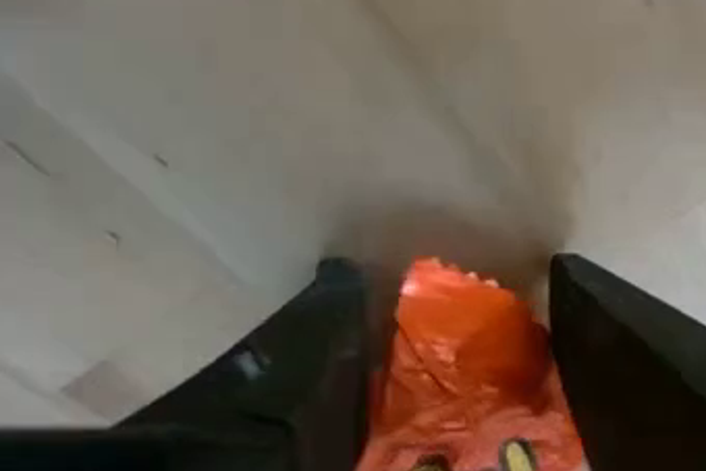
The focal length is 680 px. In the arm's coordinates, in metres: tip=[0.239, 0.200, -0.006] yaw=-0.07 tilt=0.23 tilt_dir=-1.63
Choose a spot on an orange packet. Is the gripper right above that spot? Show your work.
Orange packet: at (447, 378)
Spot straight below the gripper: (476, 290)
Error right in the image ≈ -0.005 m
Error up in the image ≈ -0.003 m
Image right, in the arm's axes = (cos(yaw), sin(yaw)) = (cos(-0.07), sin(-0.07)) = (0.998, -0.070)
Image up, in the arm's axes = (-sin(yaw), cos(yaw)) = (0.070, 0.998)
Move = error right · image right + error up · image up = -0.005 · (0.998, -0.070) + (-0.003) · (0.070, 0.998) = (-0.005, -0.003) m
Goal = tip + move = (0.239, 0.200) + (-0.005, -0.003) = (0.234, 0.197) m
Distance to move = √((-0.005)² + (-0.003)²) = 0.006 m
Lined up (within 0.02 m)? 0.006 < 0.02, so yes
